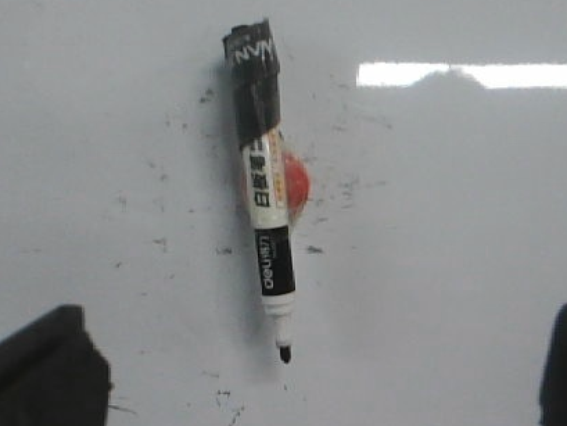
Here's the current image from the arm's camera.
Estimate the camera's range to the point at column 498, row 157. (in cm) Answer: That's 29.5cm.
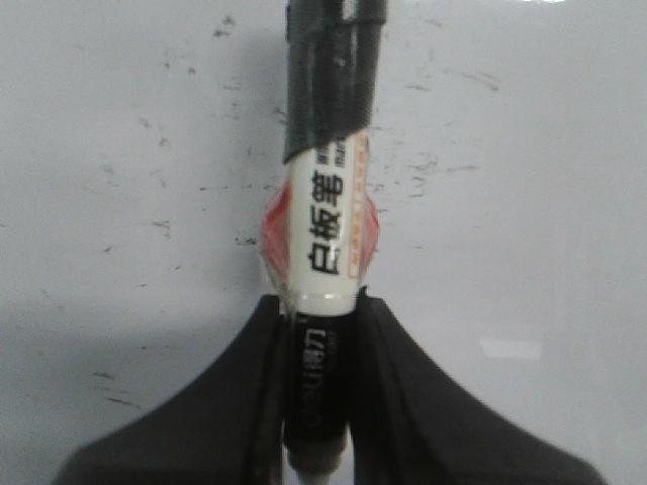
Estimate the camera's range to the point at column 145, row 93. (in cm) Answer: That's 14.9cm.
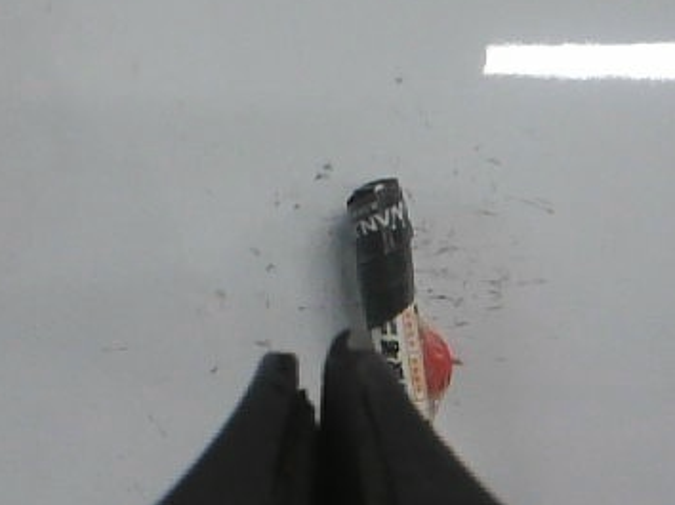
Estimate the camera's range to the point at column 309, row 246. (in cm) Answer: That's 33.5cm.
